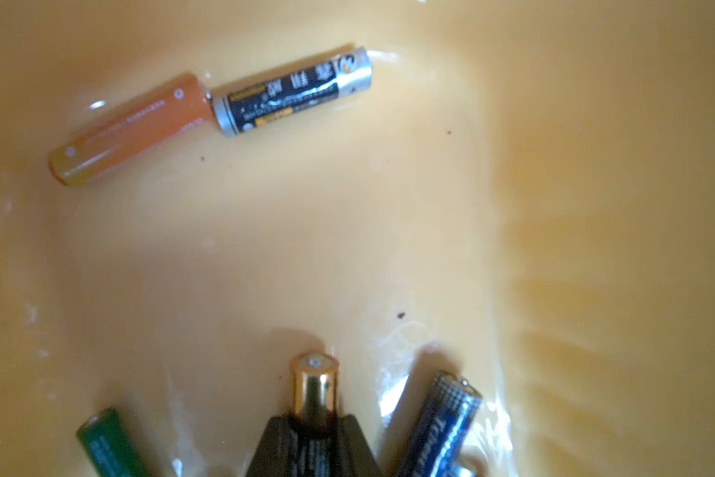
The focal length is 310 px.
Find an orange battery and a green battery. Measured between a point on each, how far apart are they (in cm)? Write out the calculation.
Orange battery: at (172, 109), depth ≈ 8.1 cm
Green battery: at (110, 450), depth ≈ 9.1 cm
Difference in the image plane ≈ 9.2 cm
Depth difference = 9.1 - 8.1 = 1.0 cm
Straight-line distance = √(difference in the image plane² + depth difference²) = √(9.2² + 1.0²) = 9.3 cm
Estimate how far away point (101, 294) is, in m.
0.091
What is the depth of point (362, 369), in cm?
9.7
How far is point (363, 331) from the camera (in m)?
0.096
